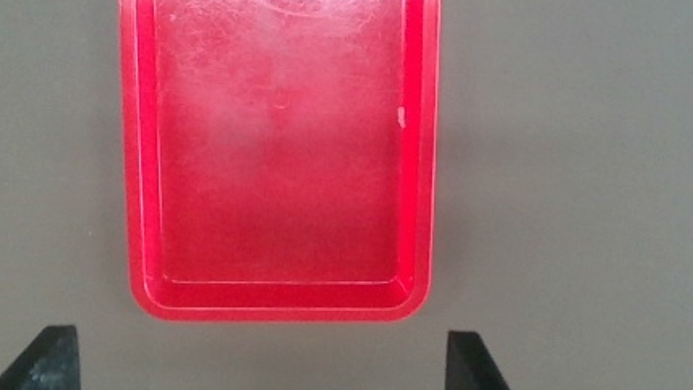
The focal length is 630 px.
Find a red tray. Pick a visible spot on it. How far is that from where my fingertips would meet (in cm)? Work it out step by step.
Where the fingertips would meet: at (268, 343), depth ≈ 16.4 cm
Red tray: at (274, 148), depth ≈ 56.1 cm
Forward = object depth − fingertip depth = 56.1 − 16.4 = 39.7 cm
Right of the fingertips ≈ -2.1 cm
Down from the fingertips ≈ -3.1 cm
Distance = √(forward² + right² + down²) = √(39.7² + (-2.1)² + (-3.1)²) = 39.9 cm
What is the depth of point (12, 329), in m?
0.587
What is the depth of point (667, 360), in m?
0.593
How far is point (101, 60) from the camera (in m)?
0.551
